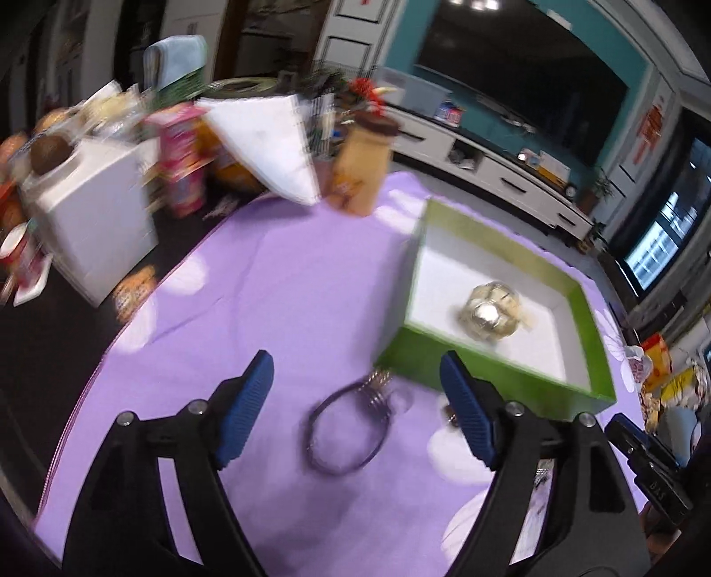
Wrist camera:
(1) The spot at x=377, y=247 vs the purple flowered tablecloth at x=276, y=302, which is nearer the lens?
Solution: the purple flowered tablecloth at x=276, y=302
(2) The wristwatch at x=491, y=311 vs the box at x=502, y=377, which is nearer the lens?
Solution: the box
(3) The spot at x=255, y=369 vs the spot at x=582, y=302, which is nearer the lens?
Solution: the spot at x=255, y=369
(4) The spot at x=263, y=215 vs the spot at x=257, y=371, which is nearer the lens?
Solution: the spot at x=257, y=371
